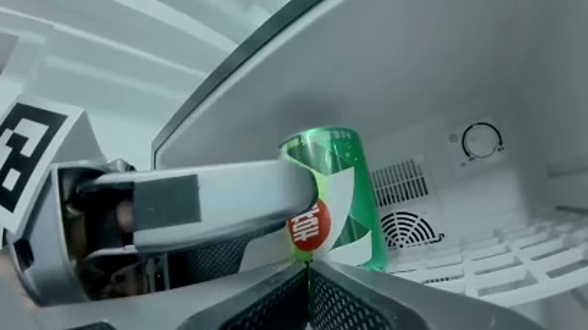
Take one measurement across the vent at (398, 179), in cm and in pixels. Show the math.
Physical span ≈ 4.8 cm
Edge pixels: (394, 165), (404, 201)
Span in pixels = √((404 − 394)² + (201 − 165)²) = 37 px
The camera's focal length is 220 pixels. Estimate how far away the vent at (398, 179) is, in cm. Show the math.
Depth = focal length × physical span ÷ span in pixels = 220 × 4.8 ÷ 37 = 28.5 cm
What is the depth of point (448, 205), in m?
0.224
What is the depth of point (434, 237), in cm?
22.5
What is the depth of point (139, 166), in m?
0.671
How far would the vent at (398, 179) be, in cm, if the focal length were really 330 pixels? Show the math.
Depth = focal length × physical span ÷ span in pixels = 330 × 4.8 ÷ 37 = 42.8 cm
